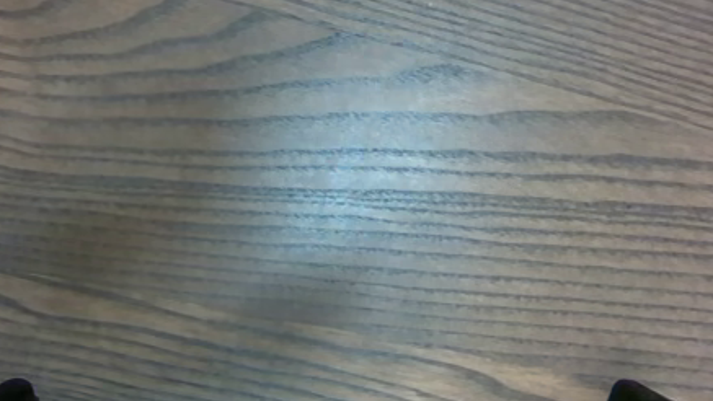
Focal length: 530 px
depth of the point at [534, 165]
23.6 cm
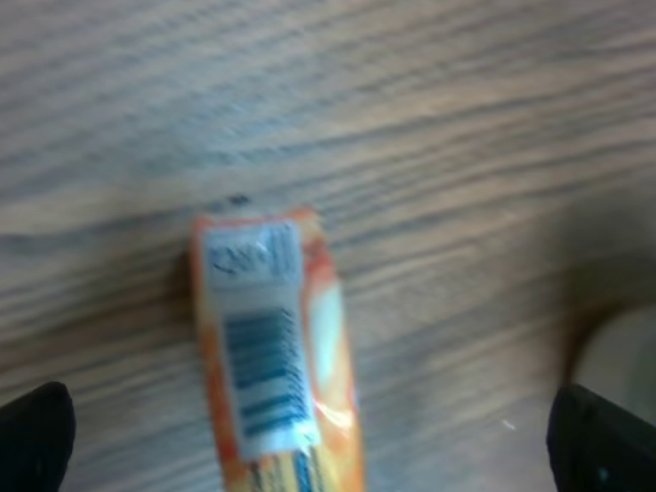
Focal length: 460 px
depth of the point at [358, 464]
9.1 cm
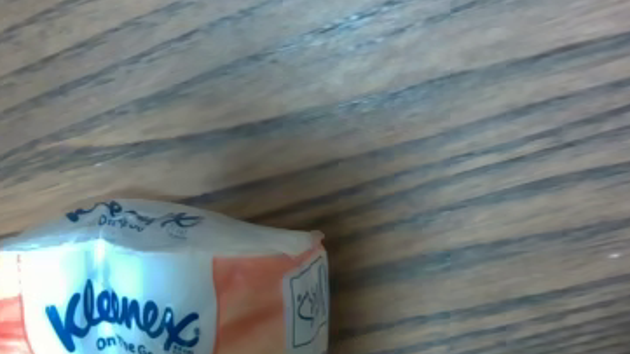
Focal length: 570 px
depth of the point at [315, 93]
10.5 cm
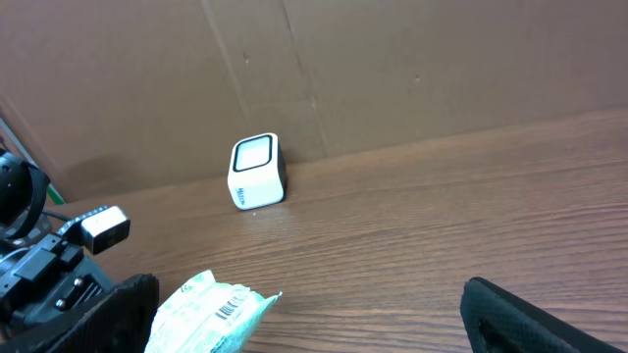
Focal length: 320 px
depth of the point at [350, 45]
54.3 cm
